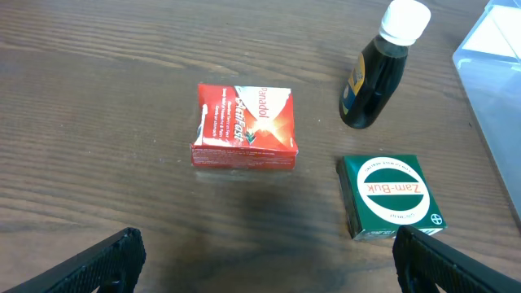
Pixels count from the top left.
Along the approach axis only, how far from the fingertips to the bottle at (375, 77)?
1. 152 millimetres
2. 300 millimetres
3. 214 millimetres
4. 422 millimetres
1
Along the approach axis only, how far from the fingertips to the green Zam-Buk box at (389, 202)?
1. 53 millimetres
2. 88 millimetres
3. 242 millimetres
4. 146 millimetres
2
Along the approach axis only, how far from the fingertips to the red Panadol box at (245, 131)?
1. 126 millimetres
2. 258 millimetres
1
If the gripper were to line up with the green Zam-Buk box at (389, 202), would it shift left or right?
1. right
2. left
1
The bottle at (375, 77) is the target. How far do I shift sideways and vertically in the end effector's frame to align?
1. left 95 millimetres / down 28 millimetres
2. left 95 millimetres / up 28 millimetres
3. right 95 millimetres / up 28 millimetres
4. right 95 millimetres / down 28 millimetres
3
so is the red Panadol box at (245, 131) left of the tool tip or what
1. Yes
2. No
1
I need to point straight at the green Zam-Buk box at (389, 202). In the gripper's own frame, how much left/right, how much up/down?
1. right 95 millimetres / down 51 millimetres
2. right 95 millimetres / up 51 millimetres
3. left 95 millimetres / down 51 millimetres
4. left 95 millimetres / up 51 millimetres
1
